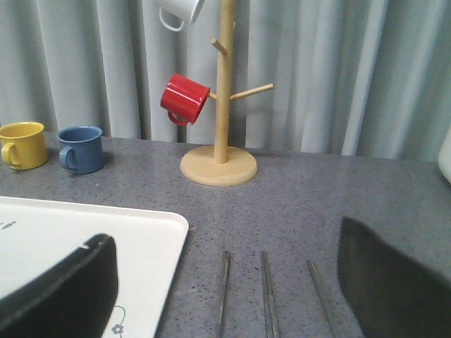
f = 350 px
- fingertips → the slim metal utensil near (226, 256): 35.1 cm.
